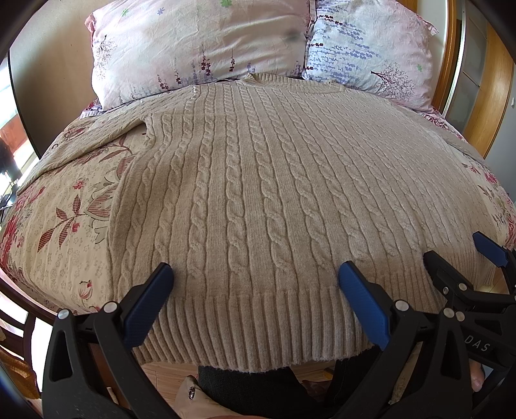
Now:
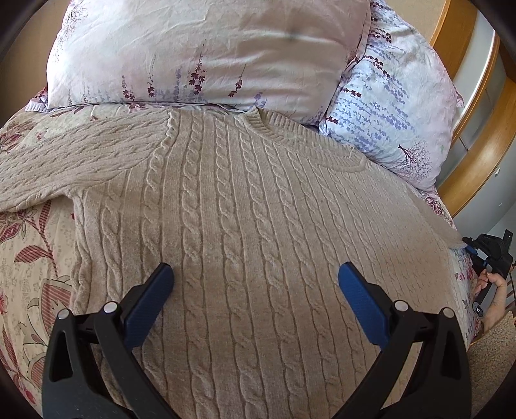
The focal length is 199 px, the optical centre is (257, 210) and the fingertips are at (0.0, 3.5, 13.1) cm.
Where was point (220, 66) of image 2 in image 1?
[217, 54]
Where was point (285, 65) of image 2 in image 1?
[258, 41]
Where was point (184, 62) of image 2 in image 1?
[194, 57]
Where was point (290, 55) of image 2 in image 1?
[259, 34]
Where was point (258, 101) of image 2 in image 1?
[250, 69]
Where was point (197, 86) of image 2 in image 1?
[207, 70]
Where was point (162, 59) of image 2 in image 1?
[180, 59]
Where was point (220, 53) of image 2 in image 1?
[214, 46]
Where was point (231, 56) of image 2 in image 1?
[221, 46]
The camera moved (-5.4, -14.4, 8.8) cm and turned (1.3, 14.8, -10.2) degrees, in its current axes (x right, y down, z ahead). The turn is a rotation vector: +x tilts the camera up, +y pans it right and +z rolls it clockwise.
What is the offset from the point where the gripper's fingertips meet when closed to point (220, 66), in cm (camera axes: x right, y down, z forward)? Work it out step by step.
In image 1: (217, 54)
Lens distortion: too large to triangulate
Depth by eye ≈ 20.2 cm
Right of the camera ≈ -4.7 cm
Down from the camera ≈ -18.4 cm
From the fingertips = (right, down, depth) - fingertips = (-4.7, -18.4, 20.2) - (0.0, 3.5, 13.1) = (-4.7, -21.9, 7.1) cm
If I closed now, would that point be between the fingertips? no
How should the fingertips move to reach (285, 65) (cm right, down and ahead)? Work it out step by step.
In image 1: (258, 41)
Lens distortion: too large to triangulate
Depth by eye ≈ 22.2 cm
Right of the camera ≈ 4.0 cm
Down from the camera ≈ -20.3 cm
From the fingertips = (right, down, depth) - fingertips = (4.0, -20.3, 22.2) - (0.0, 3.5, 13.1) = (4.0, -23.8, 9.1) cm
If I closed now, would that point be between the fingertips? no
